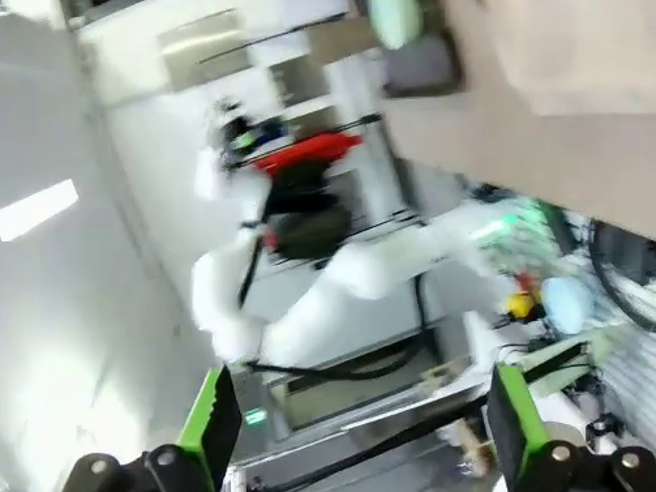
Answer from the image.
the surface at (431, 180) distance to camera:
3.66 m.
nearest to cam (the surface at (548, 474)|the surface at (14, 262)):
The surface at (548, 474).
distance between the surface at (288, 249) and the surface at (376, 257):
3.35 m.
